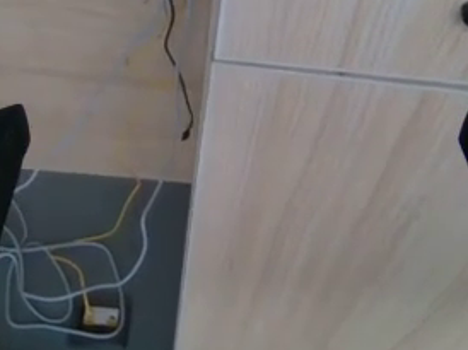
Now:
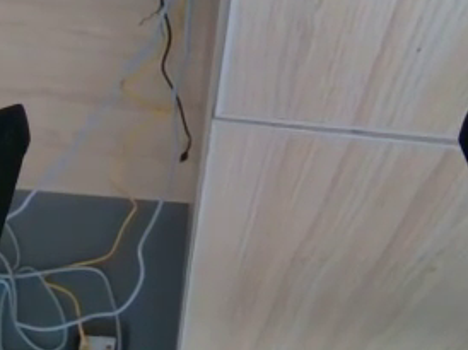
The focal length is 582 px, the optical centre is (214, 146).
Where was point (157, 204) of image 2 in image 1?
[158, 182]
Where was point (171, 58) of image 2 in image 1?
[174, 36]
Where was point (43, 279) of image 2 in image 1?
[49, 252]
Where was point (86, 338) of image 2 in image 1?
[90, 309]
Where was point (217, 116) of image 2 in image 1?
[215, 59]
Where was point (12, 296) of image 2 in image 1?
[19, 268]
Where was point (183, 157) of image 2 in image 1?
[185, 136]
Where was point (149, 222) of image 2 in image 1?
[150, 199]
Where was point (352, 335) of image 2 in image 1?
[344, 288]
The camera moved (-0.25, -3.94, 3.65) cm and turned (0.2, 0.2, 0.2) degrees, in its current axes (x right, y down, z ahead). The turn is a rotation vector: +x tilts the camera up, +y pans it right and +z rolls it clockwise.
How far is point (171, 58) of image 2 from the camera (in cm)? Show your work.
Same point in image 1: (174, 36)
Lens distortion: small
With the camera's turn undone = (174, 36) rotated by (-0.2, -0.2, -0.2) degrees = (172, 38)
Parallax in y = 38 − 58 = -20 px
Pixels from centre = 38 − 146 = -108 px
Depth = (focal length × move down − pixels from centre × move ahead) ÷ parallax = (582 × (-3.94) − (-108) × 3.65) ÷ (-20) = (-2293.08 − (-394.2)) ÷ (-20) = -1898.88 ÷ (-20) = 94.9 cm
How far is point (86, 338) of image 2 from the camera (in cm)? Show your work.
Same point in image 1: (90, 309)
Lens distortion: small
With the camera's turn undone = (90, 309) rotated by (-0.2, -0.2, -0.2) degrees = (88, 312)
Parallax in y = 312 − 338 = -26 px
Pixels from centre = 312 − 146 = 166 px
Depth = (focal length × move down − pixels from centre × move ahead) ÷ parallax = (582 × (-3.94) − 166 × 3.65) ÷ (-26) = (-2293.08 − 605.9) ÷ (-26) = -2898.98 ÷ (-26) = 111.5 cm
